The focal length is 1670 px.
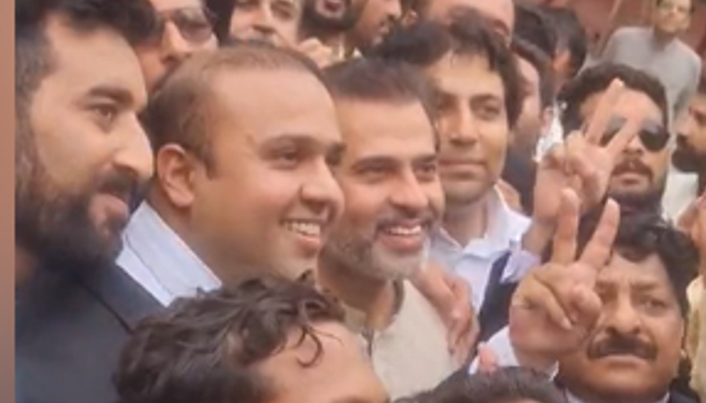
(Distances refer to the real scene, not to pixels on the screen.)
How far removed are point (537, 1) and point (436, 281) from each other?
44 centimetres

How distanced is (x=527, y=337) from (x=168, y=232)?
550mm

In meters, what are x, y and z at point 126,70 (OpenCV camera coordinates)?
(-0.31, -0.18, 2.31)

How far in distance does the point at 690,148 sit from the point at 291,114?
61cm

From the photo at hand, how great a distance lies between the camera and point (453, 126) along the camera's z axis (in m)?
2.42

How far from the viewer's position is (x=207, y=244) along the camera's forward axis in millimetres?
2328

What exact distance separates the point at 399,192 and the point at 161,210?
0.34 meters

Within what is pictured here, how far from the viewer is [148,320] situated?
2.30m

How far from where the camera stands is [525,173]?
2448mm

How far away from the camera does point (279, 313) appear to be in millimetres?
2335

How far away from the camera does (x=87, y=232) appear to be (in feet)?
7.50

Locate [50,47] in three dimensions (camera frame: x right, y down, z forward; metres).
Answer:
(-0.41, -0.21, 2.28)

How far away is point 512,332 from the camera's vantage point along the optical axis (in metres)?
2.44

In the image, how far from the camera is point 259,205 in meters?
2.34

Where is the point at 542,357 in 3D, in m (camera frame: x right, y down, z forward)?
(0.28, 0.23, 2.45)

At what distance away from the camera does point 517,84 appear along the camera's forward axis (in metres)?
2.45

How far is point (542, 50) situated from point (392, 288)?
42 centimetres

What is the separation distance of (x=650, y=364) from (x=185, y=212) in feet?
2.40
